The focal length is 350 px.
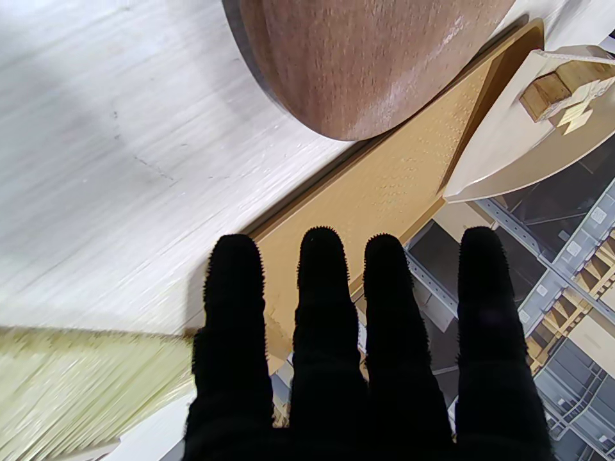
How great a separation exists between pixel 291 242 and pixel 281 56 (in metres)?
0.143

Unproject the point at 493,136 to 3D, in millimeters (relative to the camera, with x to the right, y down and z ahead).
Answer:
(206, -105, 367)

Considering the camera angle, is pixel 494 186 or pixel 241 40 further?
pixel 494 186

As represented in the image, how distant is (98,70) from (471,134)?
33.5 centimetres

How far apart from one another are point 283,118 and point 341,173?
7.0 cm

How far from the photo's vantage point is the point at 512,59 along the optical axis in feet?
0.913

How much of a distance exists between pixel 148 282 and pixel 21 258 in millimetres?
58

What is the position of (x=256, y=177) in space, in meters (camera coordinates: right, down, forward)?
(-0.025, -0.027, 0.182)

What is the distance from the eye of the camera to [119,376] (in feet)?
0.673

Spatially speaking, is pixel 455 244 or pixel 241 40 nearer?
pixel 241 40

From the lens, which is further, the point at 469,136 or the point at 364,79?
the point at 469,136

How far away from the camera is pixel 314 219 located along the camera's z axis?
246 mm

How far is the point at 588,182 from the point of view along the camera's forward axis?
1.791ft

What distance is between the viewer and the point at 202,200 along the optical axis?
167mm

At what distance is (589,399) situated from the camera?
0.504 m

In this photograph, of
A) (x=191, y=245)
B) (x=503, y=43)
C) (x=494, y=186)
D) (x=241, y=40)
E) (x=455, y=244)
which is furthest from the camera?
(x=455, y=244)

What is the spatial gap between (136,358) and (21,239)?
0.109m

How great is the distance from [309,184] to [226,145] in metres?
0.076

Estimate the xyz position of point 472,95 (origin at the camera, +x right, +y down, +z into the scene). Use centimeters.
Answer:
(14.1, -11.6, 28.5)

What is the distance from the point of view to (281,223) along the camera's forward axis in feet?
0.712

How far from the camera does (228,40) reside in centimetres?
12.3

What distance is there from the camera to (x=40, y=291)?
0.141 metres

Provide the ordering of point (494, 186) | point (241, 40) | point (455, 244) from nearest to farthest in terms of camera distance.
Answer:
point (241, 40) < point (494, 186) < point (455, 244)
